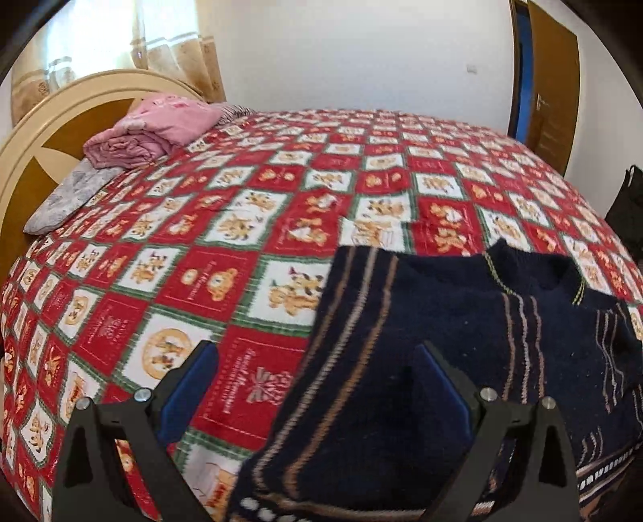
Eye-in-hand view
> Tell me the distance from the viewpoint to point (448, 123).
877 mm
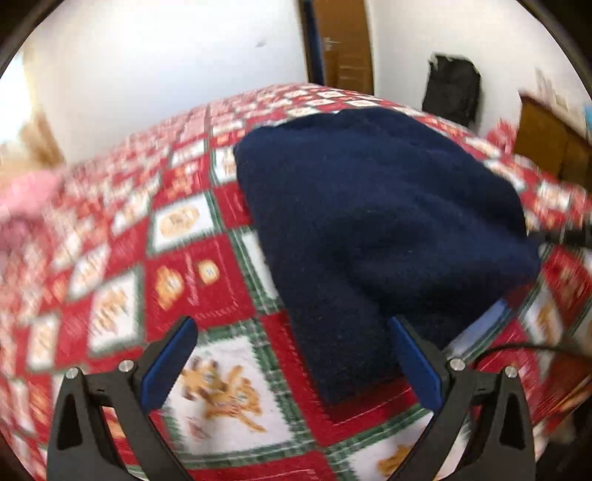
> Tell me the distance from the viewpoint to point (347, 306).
108 mm
